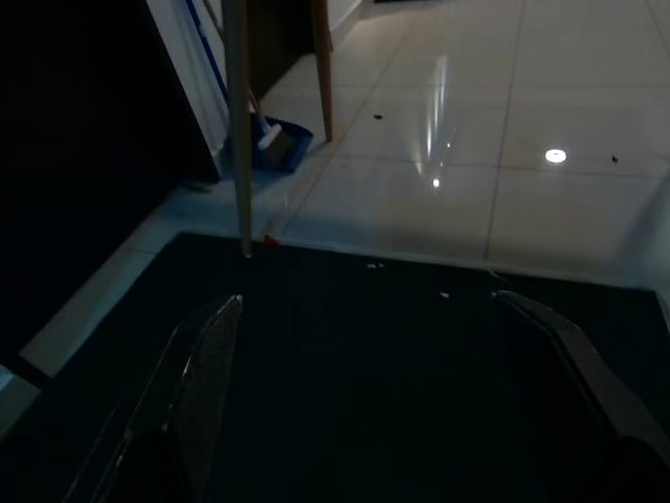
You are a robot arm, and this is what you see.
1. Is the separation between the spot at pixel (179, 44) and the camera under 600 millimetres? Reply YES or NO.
NO
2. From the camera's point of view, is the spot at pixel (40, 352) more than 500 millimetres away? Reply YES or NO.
YES
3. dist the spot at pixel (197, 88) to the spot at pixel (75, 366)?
872 millimetres
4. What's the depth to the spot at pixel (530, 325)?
87 millimetres
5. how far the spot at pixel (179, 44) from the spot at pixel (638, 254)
1349 millimetres
